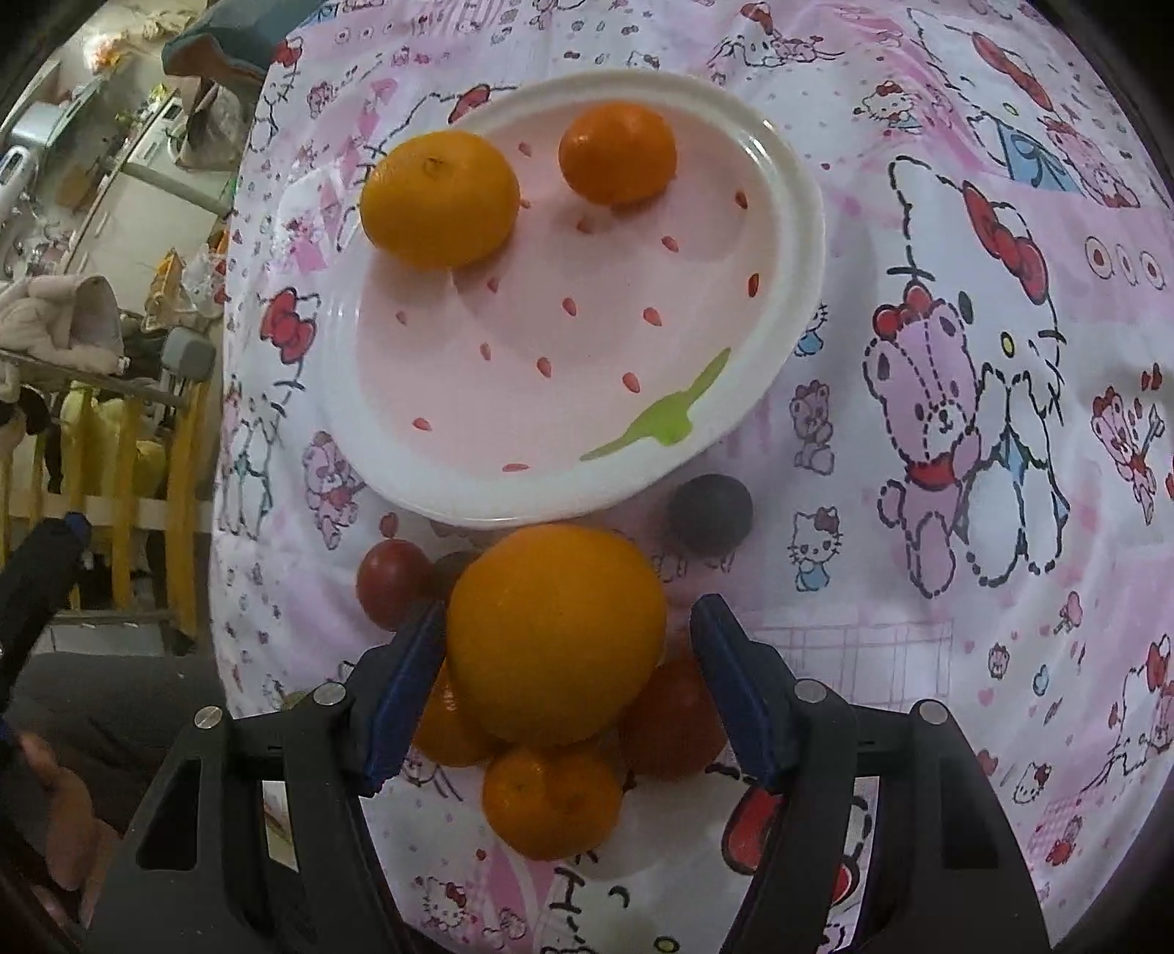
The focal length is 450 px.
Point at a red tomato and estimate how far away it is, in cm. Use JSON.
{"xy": [393, 577], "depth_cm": 14.4}
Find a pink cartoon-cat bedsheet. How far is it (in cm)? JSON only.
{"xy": [955, 465], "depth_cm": 9.0}
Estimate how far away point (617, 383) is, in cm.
14.2
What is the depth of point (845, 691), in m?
0.101
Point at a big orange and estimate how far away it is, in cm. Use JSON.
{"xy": [556, 621], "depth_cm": 9.5}
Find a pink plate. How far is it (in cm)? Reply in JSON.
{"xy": [544, 379], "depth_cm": 15.4}
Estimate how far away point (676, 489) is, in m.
0.124
